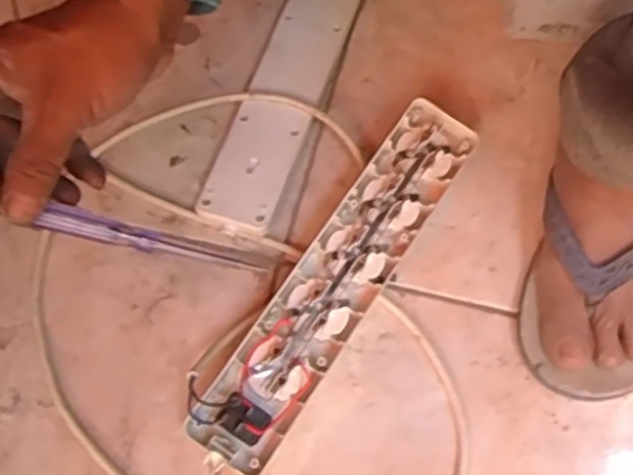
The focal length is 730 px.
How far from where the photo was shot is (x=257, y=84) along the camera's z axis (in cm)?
55.3

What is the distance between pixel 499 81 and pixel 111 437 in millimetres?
382

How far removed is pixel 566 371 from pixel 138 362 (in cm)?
27.7

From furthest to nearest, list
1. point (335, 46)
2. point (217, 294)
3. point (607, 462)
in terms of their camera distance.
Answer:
point (335, 46) → point (217, 294) → point (607, 462)

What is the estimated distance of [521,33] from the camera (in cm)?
56.3

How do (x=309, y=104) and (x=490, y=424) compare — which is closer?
(x=490, y=424)

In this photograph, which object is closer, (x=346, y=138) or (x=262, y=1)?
(x=346, y=138)

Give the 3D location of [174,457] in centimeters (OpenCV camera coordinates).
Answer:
(-8.9, 13.8, 47.1)

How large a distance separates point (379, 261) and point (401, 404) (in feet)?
0.307

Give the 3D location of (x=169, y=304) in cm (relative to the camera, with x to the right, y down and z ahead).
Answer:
(-10.1, 4.6, 51.1)

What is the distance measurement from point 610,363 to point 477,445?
0.100 metres

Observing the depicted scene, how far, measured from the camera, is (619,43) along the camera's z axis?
430 millimetres

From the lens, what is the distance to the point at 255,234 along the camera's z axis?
516mm

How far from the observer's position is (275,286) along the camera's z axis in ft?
1.684

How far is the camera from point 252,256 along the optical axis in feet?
1.716

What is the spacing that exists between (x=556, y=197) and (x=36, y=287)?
0.361 m

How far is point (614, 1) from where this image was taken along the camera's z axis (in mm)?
524

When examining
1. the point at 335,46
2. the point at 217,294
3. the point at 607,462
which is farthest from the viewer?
the point at 335,46

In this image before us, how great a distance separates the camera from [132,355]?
49.4cm

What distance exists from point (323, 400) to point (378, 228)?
0.119 metres

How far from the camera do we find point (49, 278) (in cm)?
52.0

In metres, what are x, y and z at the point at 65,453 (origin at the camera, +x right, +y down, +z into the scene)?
(-0.158, 0.136, 0.476)
